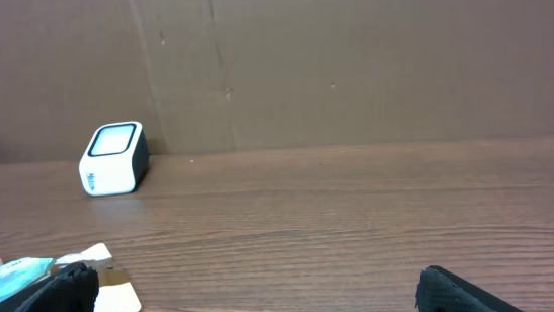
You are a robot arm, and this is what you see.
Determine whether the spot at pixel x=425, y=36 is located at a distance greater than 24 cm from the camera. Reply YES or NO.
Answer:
YES
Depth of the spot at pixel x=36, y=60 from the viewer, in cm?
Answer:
Approximately 62.5 cm.
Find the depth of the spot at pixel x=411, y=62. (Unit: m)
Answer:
0.551 m, roughly.
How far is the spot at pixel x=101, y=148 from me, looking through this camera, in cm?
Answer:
Somewhere near 54.2 cm.
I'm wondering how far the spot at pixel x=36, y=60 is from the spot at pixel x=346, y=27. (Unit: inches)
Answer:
Estimated: 23.3 in.
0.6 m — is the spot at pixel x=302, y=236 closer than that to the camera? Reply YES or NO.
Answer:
YES
